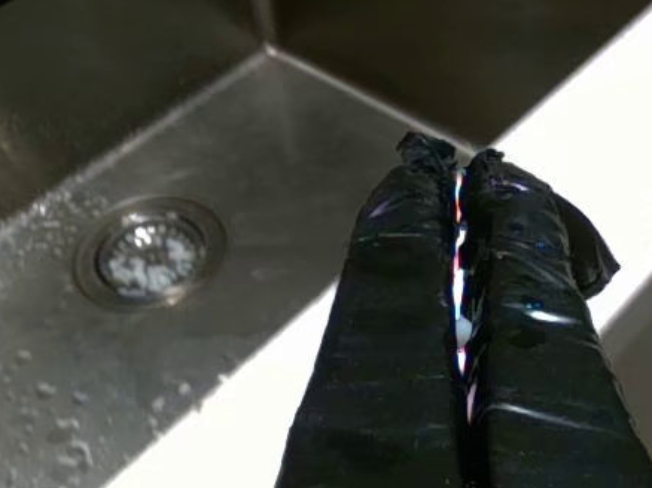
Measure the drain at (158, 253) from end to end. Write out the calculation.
Physical size ~ 11.4 cm
Edges: (76, 253), (222, 253)
Apparent size = 222 - 76 = 146 px
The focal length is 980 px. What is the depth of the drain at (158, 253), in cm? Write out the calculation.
Distance from the camera = focal length * physical size / apparent size = 980 * 11.4 / 146 = 76.5 cm
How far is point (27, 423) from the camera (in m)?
0.658
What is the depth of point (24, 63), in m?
0.721
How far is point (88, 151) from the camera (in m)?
0.801
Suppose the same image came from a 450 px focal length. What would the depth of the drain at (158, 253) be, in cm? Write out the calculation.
Distance from the camera = focal length * physical size / apparent size = 450 * 11.4 / 146 = 35.1 cm
